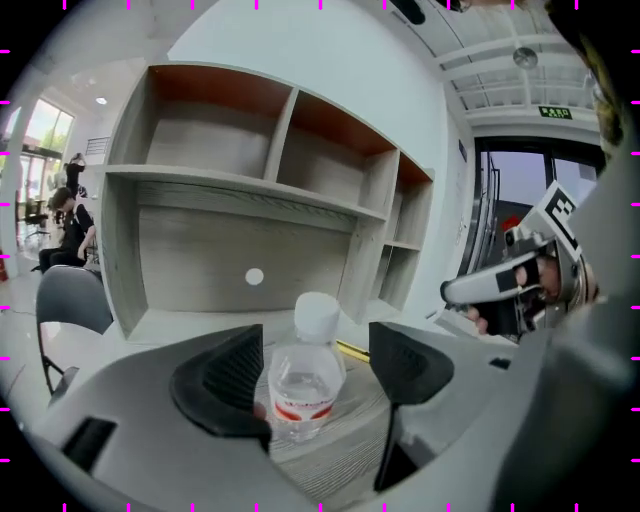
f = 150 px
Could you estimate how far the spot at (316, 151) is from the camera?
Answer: 380 mm.
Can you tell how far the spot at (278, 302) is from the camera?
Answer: 448 mm.
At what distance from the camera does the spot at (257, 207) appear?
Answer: 341 mm.
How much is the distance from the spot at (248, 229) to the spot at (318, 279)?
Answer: 268 mm.
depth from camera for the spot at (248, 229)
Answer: 357 mm.
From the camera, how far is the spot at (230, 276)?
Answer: 363 mm.
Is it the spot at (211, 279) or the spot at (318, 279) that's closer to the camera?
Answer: The spot at (211, 279).
